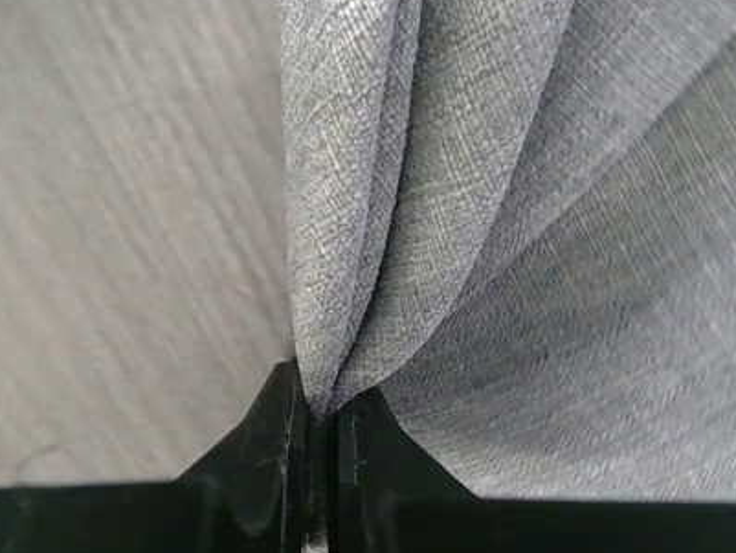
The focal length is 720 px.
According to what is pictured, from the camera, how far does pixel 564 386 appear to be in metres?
0.134

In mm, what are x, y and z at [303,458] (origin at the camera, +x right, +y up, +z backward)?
(-10, -27, -105)

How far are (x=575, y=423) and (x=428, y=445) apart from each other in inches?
1.13

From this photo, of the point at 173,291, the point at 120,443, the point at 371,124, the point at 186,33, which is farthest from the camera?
the point at 120,443

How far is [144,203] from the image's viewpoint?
0.138m

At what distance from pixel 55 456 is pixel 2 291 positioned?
47 millimetres

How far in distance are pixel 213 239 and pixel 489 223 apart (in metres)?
0.057

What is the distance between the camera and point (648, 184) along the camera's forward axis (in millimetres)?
116

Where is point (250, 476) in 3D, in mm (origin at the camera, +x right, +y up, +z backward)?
(-14, -24, -85)

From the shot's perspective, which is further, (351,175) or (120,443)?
(120,443)

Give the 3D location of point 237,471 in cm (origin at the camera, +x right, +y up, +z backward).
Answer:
(-1.6, -2.4, -8.7)

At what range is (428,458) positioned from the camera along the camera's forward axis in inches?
3.64

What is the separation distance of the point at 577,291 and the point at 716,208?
0.026 metres

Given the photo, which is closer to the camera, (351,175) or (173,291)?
(351,175)

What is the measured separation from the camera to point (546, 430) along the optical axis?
0.138 meters

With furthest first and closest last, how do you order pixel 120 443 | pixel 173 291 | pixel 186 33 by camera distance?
pixel 120 443 > pixel 173 291 > pixel 186 33

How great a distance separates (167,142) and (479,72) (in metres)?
0.061

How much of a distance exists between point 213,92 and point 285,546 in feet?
0.256

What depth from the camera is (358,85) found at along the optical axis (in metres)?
0.097

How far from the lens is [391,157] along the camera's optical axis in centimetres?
10.5

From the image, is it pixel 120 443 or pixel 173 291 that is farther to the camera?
pixel 120 443

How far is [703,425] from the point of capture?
0.446 feet

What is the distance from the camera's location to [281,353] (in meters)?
0.152
